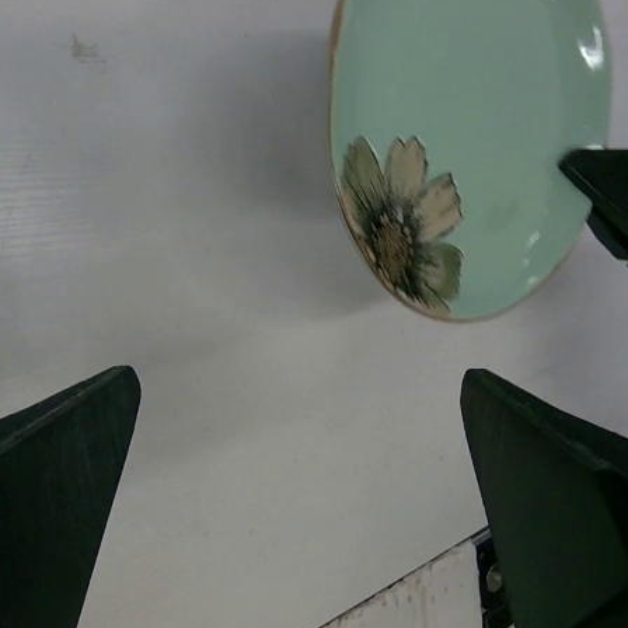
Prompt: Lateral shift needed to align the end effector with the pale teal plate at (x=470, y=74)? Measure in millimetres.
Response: right: 72 mm

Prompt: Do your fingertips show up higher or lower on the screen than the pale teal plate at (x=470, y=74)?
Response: lower

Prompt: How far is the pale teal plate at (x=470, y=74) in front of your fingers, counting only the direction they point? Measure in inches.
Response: about 6.1 in

